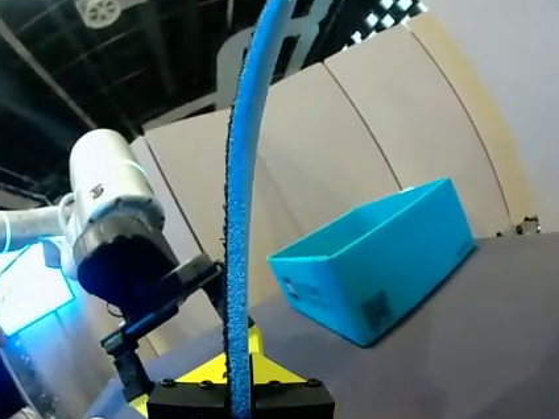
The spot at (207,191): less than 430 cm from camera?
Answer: yes
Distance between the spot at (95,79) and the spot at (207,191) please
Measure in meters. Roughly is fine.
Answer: 3.88 m
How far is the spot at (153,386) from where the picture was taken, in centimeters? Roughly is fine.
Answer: 17 cm
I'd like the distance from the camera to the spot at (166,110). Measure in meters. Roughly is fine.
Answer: 5.38 m
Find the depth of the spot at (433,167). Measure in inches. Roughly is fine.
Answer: 72 in
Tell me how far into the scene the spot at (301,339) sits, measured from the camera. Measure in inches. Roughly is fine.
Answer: 19 in
